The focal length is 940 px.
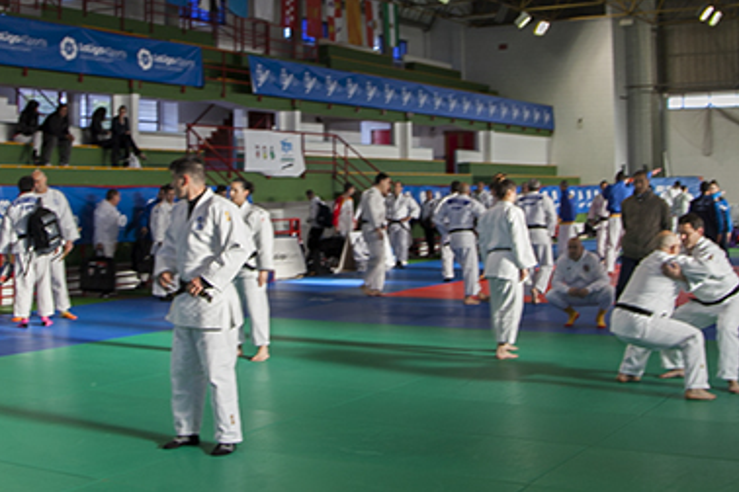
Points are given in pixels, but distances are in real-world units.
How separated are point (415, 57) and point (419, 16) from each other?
251cm

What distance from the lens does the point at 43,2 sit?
2539cm

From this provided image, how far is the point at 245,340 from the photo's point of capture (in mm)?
12051

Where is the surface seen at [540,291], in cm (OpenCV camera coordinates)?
(275, 73, 1603)

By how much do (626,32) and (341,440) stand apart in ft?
128

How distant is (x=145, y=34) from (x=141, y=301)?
13395 millimetres

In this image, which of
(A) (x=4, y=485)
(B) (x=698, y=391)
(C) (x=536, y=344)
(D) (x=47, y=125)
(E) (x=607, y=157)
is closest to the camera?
(A) (x=4, y=485)

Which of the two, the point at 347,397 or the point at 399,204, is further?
the point at 399,204

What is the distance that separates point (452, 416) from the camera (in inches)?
311

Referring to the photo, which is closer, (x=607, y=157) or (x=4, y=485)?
(x=4, y=485)

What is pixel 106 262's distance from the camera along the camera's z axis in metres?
16.8

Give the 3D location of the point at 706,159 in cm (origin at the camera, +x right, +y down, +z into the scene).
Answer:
(1465, -392, 4376)

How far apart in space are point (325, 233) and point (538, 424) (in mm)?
14926

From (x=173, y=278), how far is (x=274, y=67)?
20.2m

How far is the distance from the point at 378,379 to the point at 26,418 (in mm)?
3470

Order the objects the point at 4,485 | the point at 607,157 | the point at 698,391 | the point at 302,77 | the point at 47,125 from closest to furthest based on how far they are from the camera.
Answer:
the point at 4,485 → the point at 698,391 → the point at 47,125 → the point at 302,77 → the point at 607,157

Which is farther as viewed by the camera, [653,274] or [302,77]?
[302,77]

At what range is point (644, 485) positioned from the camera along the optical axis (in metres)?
6.09

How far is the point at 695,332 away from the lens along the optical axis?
336 inches

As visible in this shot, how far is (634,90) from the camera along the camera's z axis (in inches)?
1689

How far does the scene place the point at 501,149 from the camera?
4017cm

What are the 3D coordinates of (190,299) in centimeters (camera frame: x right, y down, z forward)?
(-128, 39, 664)

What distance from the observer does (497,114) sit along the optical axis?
1521 inches
